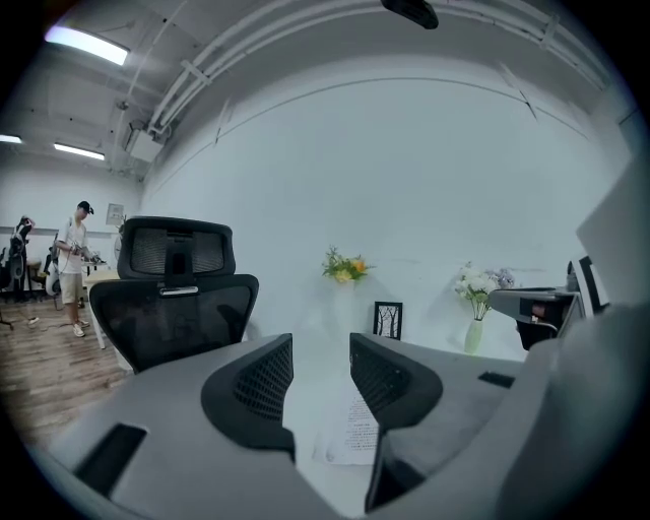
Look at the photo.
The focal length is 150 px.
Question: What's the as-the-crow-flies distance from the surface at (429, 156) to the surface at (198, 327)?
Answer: roughly 1102 millimeters

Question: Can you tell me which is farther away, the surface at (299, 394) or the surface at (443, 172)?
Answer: the surface at (299, 394)

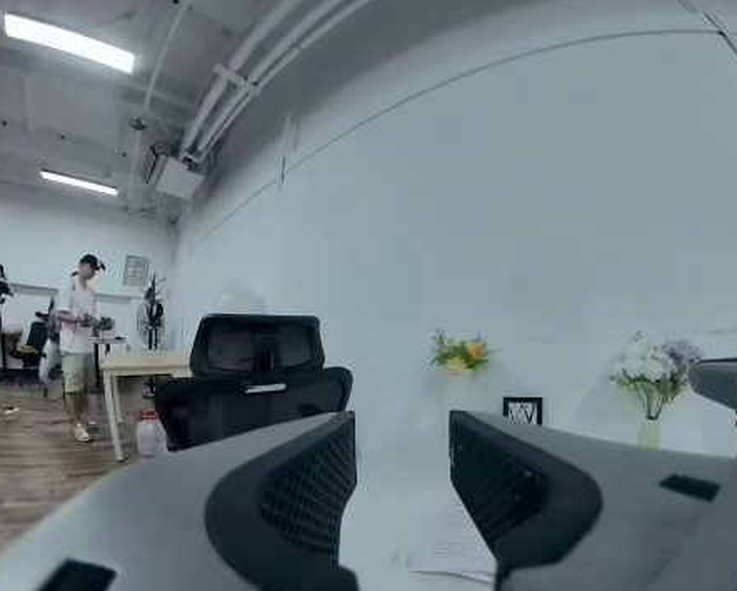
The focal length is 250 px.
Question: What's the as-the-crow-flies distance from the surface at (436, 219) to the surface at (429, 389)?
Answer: roughly 615 millimeters

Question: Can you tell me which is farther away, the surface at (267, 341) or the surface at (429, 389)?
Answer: the surface at (429, 389)

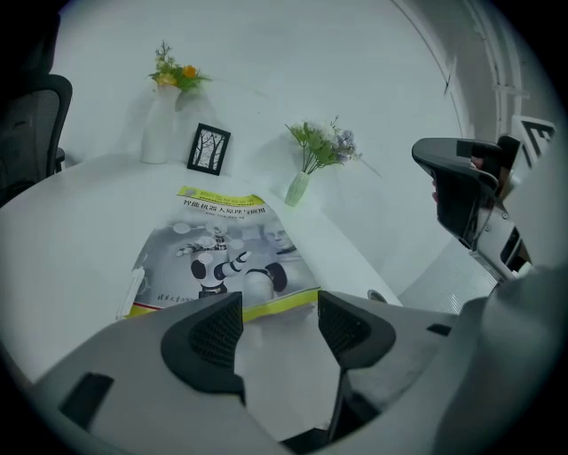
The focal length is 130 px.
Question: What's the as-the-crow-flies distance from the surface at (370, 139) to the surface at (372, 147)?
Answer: roughly 45 millimeters

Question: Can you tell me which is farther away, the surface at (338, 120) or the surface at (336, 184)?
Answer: the surface at (336, 184)

